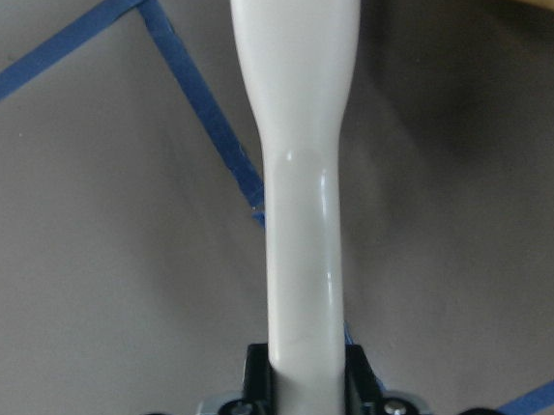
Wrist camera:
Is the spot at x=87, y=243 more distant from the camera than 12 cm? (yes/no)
Yes.

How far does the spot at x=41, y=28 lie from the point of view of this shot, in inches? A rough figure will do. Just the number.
8

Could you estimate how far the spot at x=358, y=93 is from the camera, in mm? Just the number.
190

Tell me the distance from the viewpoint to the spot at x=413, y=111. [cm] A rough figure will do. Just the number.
19

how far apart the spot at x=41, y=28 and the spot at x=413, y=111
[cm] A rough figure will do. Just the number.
16

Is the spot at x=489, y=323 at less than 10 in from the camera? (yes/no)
Yes.

